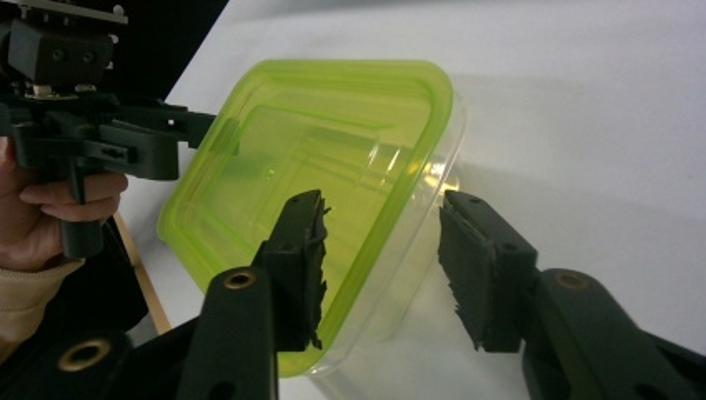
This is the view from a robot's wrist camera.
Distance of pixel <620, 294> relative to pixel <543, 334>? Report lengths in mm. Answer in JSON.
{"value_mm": 60}
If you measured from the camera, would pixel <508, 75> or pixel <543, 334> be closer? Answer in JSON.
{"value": "pixel <543, 334>"}
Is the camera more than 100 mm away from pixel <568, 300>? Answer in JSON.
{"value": false}
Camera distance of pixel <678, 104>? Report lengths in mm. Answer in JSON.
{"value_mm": 116}
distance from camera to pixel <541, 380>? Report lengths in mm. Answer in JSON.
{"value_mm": 65}
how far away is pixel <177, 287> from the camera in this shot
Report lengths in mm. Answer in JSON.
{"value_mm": 267}
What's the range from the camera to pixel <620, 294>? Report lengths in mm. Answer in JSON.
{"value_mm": 106}
